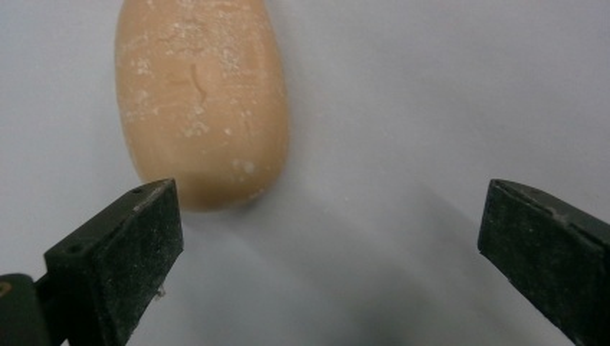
Operator: Any idea how far the spot at (x=95, y=111) is from the spot at (x=417, y=232)?
[A] 83 millimetres
[B] 32 millimetres
[C] 133 millimetres
[D] 52 millimetres
Robot: [C]
Operator: Estimate depth: the spot at (x=271, y=137).
[A] 343 millimetres
[B] 225 millimetres
[C] 148 millimetres
[D] 97 millimetres
Robot: [D]
Operator: I'd like the distance from the camera to the spot at (x=417, y=232).
[A] 191 millimetres
[B] 107 millimetres
Robot: [B]
Operator: The spot at (x=463, y=143) is less than 200 millimetres from camera, true?
[A] No
[B] Yes
Robot: [B]
